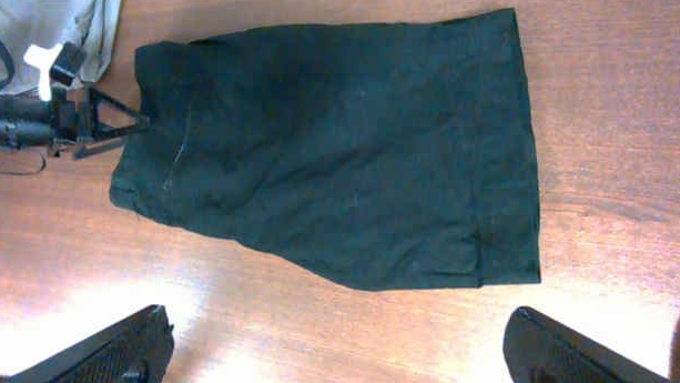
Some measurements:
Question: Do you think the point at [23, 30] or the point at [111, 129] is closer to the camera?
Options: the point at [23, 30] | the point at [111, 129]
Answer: the point at [111, 129]

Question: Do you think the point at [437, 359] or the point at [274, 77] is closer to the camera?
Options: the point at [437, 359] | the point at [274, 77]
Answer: the point at [437, 359]

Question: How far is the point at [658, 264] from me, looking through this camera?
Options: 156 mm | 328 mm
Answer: 328 mm

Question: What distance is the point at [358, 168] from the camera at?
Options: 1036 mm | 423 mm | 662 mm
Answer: 423 mm

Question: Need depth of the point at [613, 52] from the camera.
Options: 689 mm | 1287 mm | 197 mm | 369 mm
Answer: 369 mm

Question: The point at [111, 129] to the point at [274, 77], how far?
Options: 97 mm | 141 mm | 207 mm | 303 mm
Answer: 207 mm

